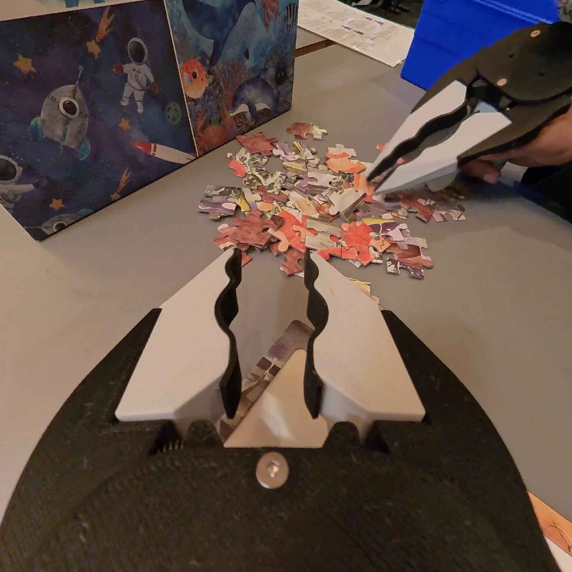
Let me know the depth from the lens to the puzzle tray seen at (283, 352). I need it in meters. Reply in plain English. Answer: Looking through the camera, the puzzle tray seen at (283, 352) is about 0.179 meters away.
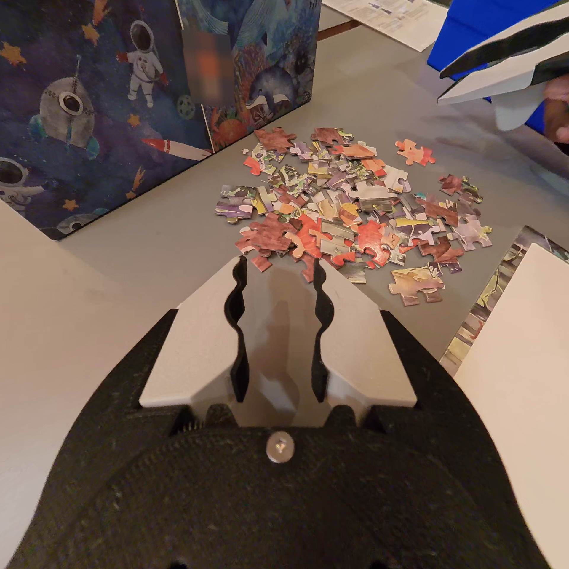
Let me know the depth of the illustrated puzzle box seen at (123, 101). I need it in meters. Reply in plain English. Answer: Looking through the camera, the illustrated puzzle box seen at (123, 101) is about 0.158 meters away.
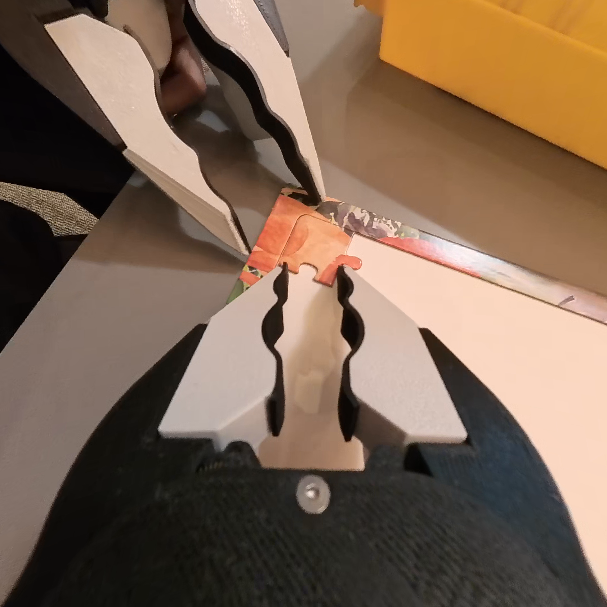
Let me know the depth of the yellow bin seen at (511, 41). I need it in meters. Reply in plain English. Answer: Looking through the camera, the yellow bin seen at (511, 41) is about 0.133 meters away.
